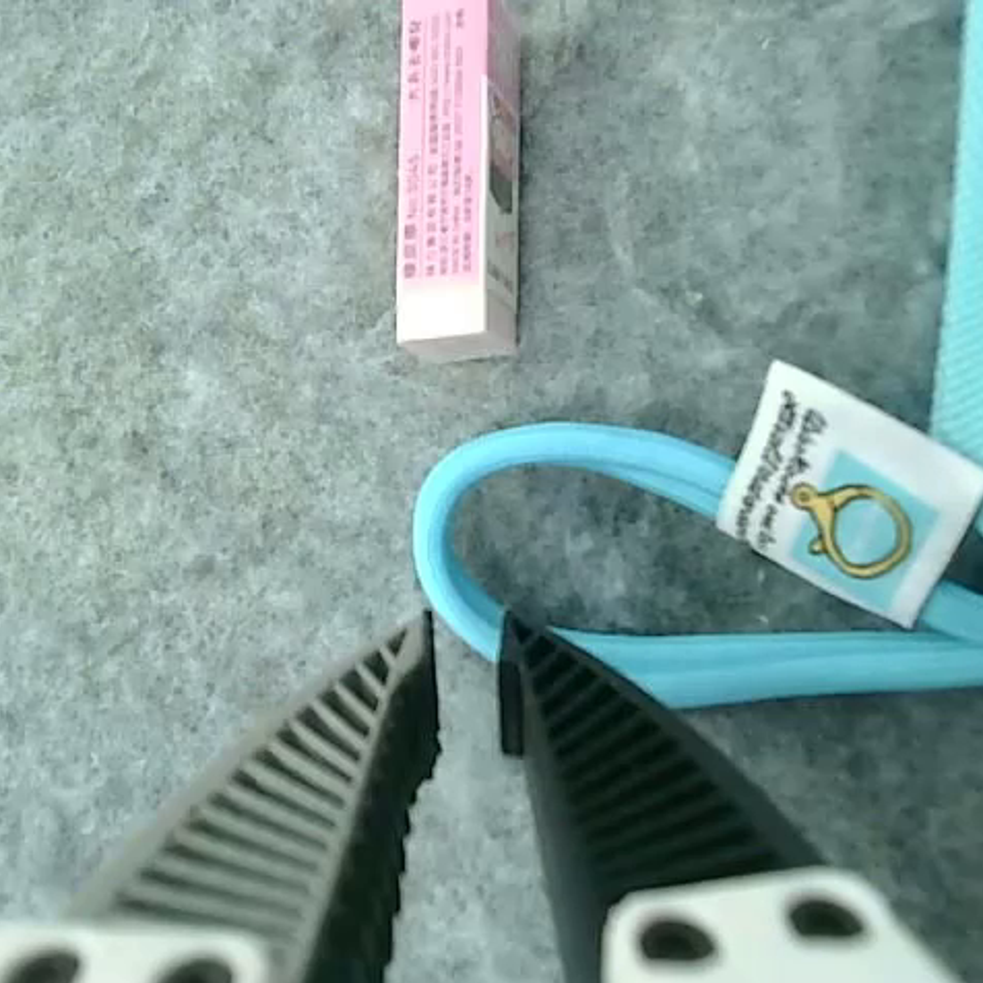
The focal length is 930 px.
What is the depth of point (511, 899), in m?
0.141
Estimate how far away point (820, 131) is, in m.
0.137
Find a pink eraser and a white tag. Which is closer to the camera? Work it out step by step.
Pink eraser: pixel (461, 174), depth ≈ 14.0 cm
White tag: pixel (849, 498), depth ≈ 11.7 cm
Compare the depths: 11.7 < 14.0
Answer: white tag
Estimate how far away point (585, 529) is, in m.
0.142
